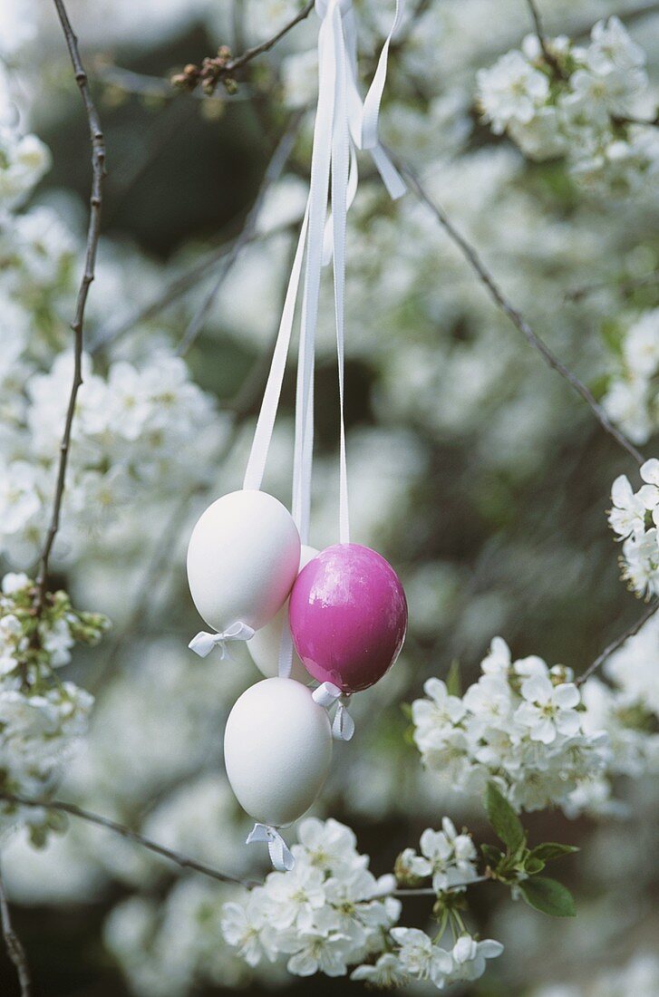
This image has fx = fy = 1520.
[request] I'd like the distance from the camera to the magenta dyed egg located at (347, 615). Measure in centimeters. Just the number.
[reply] 54.5
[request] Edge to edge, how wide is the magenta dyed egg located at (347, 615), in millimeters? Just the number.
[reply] 43
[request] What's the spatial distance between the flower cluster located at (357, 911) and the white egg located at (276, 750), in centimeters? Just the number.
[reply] 14.5
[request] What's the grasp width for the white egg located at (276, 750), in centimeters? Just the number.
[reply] 3.8
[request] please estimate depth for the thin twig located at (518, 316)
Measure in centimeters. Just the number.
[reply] 69.8
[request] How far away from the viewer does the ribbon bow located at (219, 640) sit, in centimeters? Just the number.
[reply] 54.8
